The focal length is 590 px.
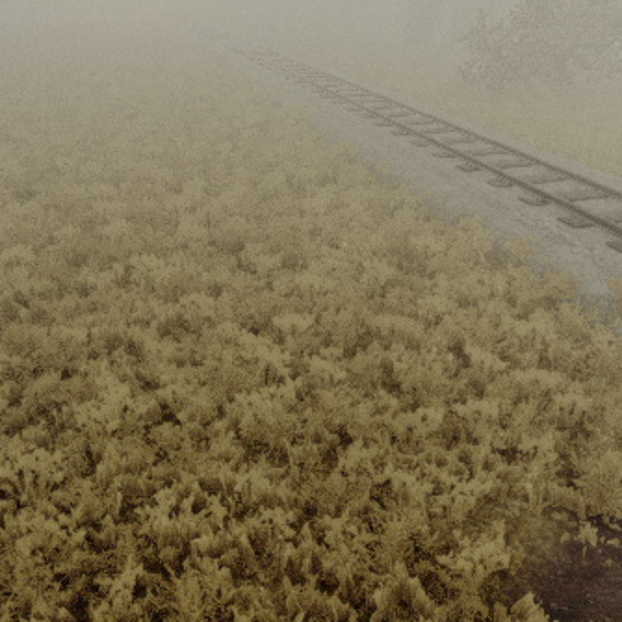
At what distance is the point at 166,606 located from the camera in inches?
207

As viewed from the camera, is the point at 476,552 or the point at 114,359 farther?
the point at 114,359

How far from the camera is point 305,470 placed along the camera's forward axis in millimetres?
7068

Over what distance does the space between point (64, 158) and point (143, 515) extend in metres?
11.6

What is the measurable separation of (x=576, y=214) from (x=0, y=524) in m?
11.0

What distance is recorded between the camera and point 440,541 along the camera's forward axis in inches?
251

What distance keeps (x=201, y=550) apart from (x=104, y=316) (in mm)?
4231

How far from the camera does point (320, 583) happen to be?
593 cm

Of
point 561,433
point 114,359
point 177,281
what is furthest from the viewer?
point 177,281

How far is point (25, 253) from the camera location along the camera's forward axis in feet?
34.1

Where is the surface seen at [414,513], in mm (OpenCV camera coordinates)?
(947, 1820, 5984)

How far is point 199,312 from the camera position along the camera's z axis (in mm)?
9180

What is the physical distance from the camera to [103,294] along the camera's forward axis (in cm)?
930

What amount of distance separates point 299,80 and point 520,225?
1665cm

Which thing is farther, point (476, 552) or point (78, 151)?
point (78, 151)

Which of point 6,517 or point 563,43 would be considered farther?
point 563,43

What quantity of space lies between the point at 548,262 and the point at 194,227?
255 inches

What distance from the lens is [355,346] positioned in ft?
30.1

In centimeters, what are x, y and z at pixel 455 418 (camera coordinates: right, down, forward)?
(171, 122, 752)

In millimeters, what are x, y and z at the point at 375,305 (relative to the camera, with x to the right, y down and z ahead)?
(1074, -164, 10229)

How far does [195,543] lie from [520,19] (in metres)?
24.0

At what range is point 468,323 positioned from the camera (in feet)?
28.7

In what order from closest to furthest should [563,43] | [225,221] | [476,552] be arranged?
[476,552], [225,221], [563,43]
